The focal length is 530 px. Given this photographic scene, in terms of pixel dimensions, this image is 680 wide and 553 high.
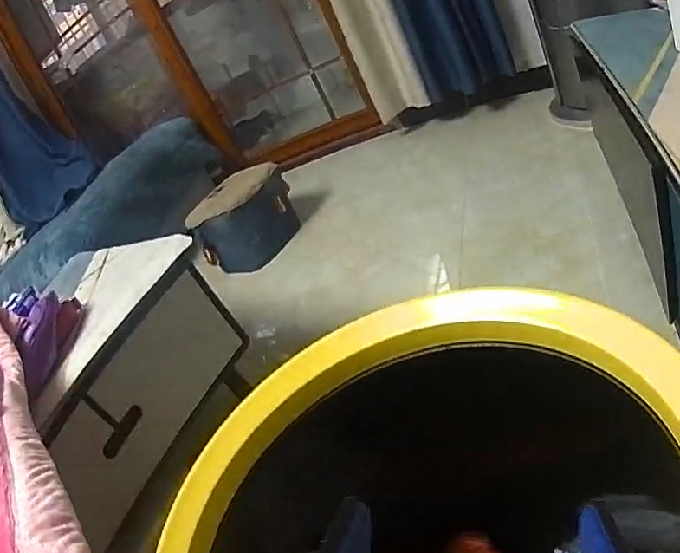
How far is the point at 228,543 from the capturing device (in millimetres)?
256

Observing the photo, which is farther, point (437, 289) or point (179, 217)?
point (179, 217)

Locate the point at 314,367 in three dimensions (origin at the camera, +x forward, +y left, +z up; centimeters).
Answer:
(29.2, 1.5, -4.9)

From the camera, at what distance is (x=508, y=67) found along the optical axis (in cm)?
179.7

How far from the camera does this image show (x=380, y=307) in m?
1.221

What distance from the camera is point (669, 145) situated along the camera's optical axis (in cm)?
44.9

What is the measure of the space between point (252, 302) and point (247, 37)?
1.389m

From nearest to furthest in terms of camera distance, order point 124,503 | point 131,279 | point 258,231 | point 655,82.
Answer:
point 655,82 < point 124,503 < point 131,279 < point 258,231

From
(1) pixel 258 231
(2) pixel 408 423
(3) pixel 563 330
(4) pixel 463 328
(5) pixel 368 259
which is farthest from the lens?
(1) pixel 258 231

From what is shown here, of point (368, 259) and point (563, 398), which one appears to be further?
point (368, 259)

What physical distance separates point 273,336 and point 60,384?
64.7 cm

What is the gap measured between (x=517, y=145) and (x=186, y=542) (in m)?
1.569

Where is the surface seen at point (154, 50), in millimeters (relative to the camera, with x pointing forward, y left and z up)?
(2310, 941, 1105)

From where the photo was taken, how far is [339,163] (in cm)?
212.7

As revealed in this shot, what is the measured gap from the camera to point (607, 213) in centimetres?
111.1

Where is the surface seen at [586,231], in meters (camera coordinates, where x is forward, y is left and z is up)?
(1.092, -0.538, 0.114)

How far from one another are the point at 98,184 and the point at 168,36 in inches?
31.01

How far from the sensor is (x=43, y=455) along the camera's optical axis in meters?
0.355

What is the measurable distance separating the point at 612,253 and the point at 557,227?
177mm

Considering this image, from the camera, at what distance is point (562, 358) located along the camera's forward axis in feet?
0.745

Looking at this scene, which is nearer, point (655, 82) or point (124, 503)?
point (655, 82)

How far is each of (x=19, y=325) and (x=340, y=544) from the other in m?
0.894

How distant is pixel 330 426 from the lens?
29.5cm
